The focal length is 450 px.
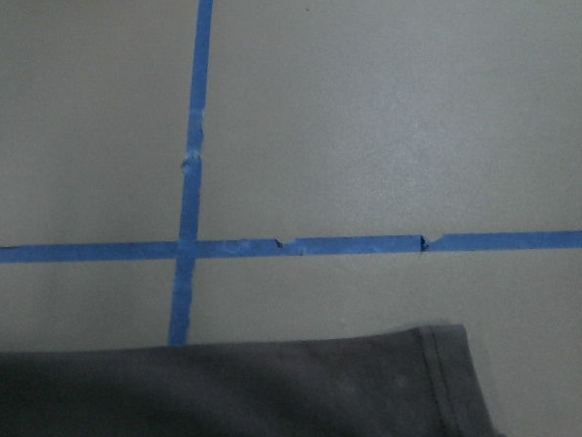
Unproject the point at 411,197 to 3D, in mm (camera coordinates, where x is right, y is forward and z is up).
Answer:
(68, 252, 12)

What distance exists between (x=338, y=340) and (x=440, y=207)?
0.094 metres

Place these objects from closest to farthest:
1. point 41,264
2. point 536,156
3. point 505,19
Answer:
point 41,264, point 536,156, point 505,19

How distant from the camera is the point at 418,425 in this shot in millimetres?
199

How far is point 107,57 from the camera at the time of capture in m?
0.302

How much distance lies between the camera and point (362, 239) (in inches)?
9.46

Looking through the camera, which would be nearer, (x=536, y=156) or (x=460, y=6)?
(x=536, y=156)

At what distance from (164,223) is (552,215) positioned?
214 millimetres

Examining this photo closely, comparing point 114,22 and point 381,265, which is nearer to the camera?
point 381,265

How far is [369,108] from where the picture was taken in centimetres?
28.1

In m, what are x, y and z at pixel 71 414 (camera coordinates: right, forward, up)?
(-0.099, 0.202, -0.088)

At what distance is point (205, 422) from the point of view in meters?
0.201

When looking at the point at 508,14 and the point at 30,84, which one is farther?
the point at 508,14

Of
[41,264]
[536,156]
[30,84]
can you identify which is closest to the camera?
[41,264]

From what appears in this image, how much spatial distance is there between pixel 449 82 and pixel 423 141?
5.3 centimetres

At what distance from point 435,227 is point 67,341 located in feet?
0.644

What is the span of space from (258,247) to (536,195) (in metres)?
0.161

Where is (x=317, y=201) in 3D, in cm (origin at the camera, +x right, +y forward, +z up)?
(1.5, 25.1, 1.0)

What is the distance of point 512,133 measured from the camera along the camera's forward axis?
272 mm

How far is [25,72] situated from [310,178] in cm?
20.4

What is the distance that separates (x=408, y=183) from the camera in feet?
0.840

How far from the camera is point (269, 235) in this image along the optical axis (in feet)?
0.794

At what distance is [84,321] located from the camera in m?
0.222
